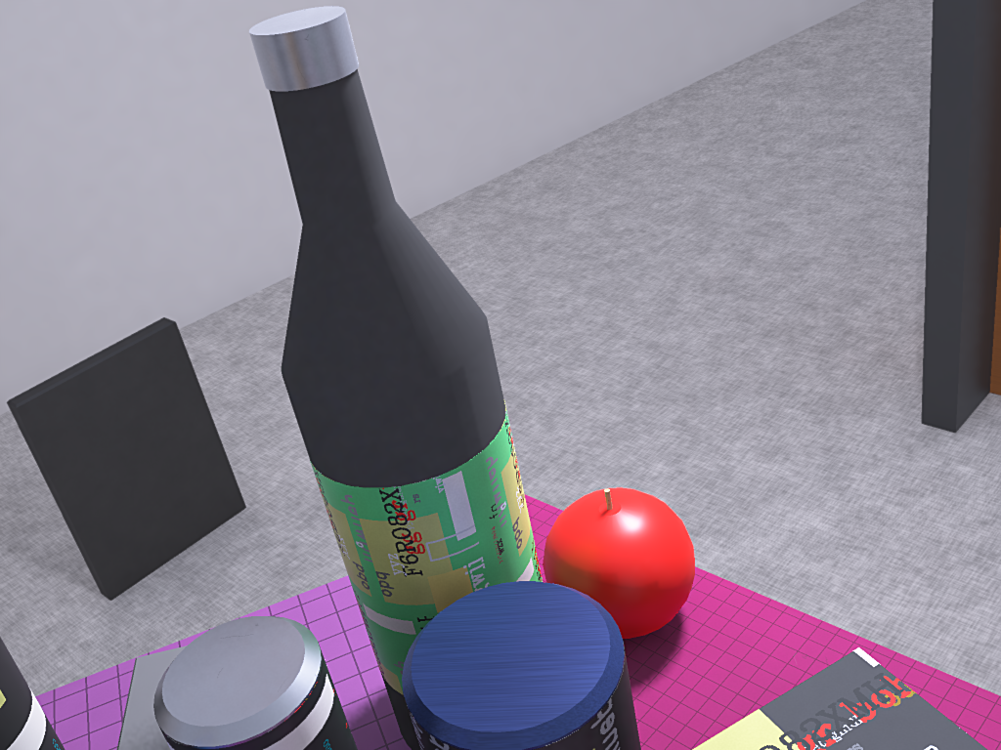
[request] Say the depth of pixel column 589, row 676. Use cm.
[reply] 33.7 cm
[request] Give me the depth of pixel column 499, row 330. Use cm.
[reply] 259.7 cm
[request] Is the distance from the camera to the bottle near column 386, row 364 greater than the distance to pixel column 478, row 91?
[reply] no
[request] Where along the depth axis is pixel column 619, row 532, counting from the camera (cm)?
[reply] 46.7 cm
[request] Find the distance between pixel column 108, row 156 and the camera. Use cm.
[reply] 266.7 cm
